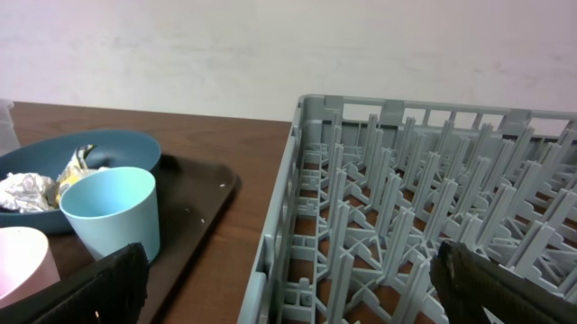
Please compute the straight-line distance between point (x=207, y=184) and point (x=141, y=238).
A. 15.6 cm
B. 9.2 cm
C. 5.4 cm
A
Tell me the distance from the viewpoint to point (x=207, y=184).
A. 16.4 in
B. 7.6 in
A
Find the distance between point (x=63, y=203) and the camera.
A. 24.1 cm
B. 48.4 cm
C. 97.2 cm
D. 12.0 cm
A
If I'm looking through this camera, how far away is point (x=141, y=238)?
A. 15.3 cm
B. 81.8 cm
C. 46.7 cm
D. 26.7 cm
D
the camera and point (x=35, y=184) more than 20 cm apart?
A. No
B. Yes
B
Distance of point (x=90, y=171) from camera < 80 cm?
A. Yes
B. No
A
